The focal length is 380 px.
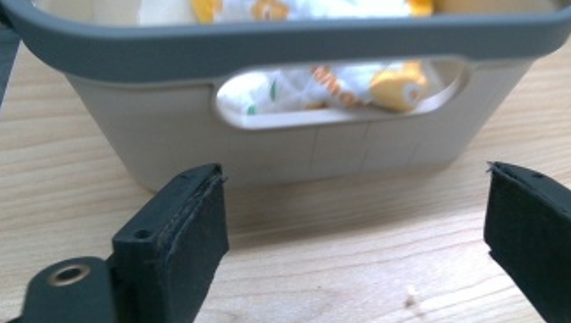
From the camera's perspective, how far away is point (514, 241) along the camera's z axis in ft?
0.279

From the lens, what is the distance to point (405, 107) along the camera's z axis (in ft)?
0.440

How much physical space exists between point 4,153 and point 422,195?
19.8cm

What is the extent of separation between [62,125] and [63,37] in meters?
0.114

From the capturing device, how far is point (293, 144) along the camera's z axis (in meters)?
0.149

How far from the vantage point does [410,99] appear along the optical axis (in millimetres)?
131

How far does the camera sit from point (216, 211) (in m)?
0.095

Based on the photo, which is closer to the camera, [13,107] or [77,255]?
[77,255]

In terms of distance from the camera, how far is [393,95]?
0.424ft

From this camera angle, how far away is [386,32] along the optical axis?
0.108 m

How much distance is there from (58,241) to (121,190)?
3.1 centimetres

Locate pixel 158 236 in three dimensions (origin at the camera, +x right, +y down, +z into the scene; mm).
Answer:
(-22, 13, 68)

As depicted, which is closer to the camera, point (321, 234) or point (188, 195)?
point (188, 195)

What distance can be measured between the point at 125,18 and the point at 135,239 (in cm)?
18.4

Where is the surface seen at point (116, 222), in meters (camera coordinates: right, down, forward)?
(-0.072, 0.026, 0.168)

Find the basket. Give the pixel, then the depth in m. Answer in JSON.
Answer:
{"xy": [314, 143], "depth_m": 0.151}

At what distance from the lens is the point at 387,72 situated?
12.7 cm

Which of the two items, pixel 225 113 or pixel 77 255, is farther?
pixel 77 255
